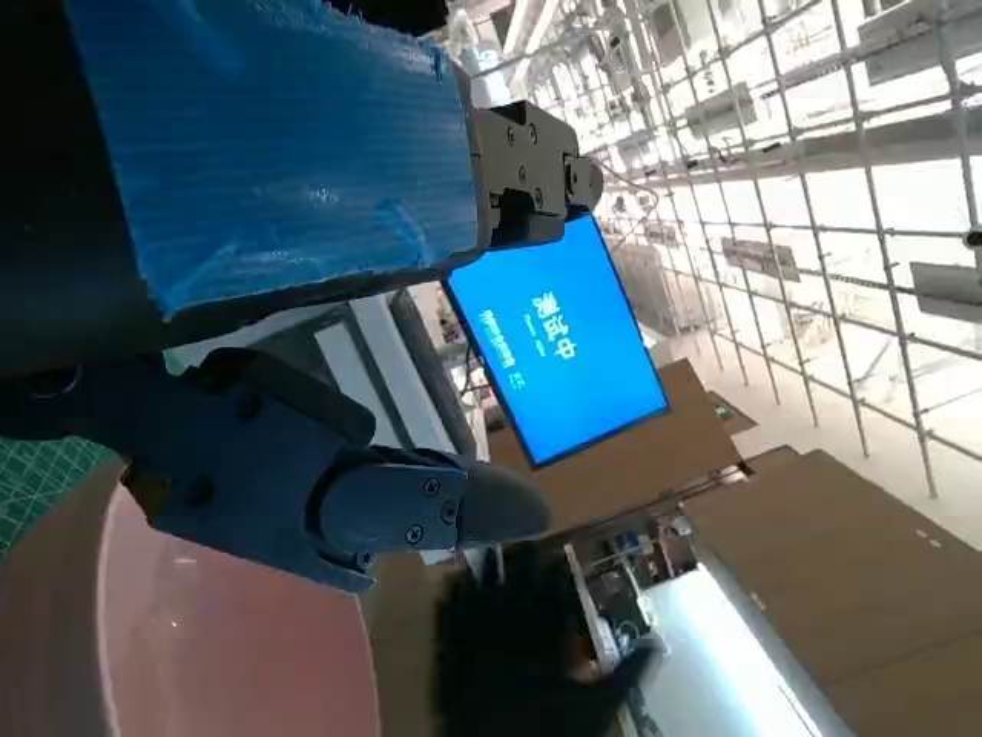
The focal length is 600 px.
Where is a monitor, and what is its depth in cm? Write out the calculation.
Pixel: (543, 310)
Edge pixels: (487, 372), (629, 307)
Size in pixels = sqrt((629 - 487)^2 + (372 - 307)^2) = 156 px
Physical size ≈ 33.3 cm
Distance from the camera = focal length * physical size / size in pixels = 600 * 33.3 / 156 = 128.1 cm
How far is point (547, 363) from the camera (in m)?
1.280
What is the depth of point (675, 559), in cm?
332.1
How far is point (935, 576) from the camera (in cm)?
243.7
